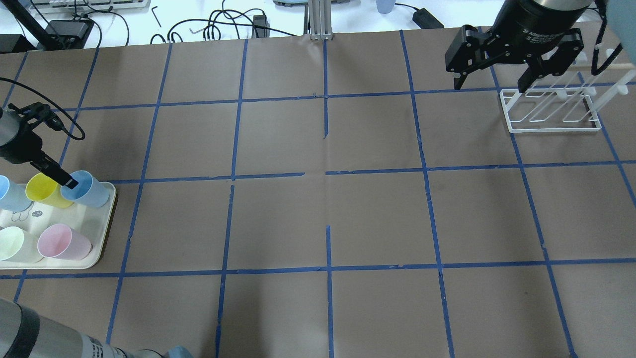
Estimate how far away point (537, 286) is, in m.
0.746
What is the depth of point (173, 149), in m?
0.941
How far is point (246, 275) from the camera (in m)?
0.790
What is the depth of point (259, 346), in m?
0.727
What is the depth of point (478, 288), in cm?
74.8
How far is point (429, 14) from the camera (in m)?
1.169
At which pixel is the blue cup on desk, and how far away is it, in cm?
(383, 6), 118.4 cm
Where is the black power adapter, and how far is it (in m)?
(422, 18), 1.168 m
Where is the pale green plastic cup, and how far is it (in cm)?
(17, 244), 79.6 cm
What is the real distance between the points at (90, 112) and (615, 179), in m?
1.398
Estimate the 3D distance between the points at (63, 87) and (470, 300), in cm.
125.9
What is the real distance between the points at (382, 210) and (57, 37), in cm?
127.4
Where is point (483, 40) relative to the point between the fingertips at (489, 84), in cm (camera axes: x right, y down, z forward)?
-4.8, -3.1, -8.5
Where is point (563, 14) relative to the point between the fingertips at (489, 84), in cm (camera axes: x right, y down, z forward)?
-0.4, -2.7, -16.0
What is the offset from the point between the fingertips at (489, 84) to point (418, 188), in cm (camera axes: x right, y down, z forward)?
-0.6, 16.3, 34.7
